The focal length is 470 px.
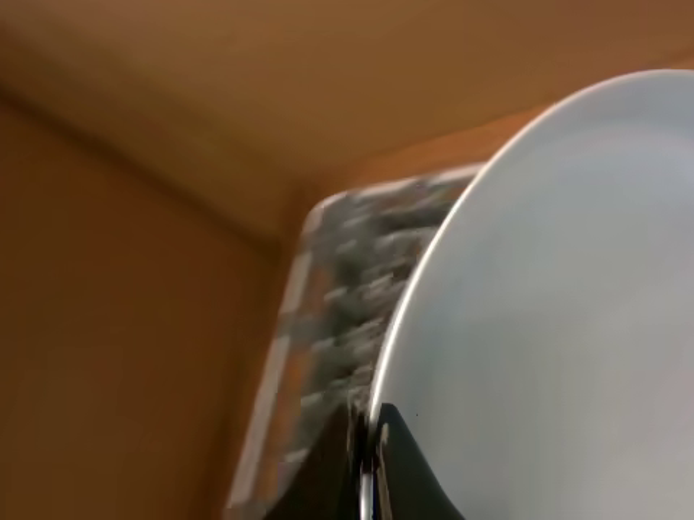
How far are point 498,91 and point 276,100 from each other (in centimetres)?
27.7

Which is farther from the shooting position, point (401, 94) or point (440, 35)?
point (401, 94)

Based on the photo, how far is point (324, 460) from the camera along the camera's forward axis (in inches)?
2.72

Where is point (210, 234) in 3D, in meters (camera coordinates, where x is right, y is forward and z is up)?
(-0.195, 0.686, 0.036)

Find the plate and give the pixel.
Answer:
[631,291]

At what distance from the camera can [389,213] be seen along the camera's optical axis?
507 mm

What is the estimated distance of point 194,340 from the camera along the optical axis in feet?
2.046

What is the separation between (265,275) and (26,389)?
0.290m

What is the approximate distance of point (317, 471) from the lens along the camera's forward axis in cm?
6.6

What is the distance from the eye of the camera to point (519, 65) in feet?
1.576

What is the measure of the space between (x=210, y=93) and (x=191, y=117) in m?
0.069

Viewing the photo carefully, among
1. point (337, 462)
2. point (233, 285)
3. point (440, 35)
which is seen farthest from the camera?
point (233, 285)

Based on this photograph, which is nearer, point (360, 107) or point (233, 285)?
point (360, 107)

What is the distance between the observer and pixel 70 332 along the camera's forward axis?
21.18 inches

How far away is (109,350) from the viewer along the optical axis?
1.825 ft

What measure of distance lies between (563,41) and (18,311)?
2.047 feet

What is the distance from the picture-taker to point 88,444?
0.515 meters

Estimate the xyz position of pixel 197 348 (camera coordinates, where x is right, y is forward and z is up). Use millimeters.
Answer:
(-195, 623, -116)
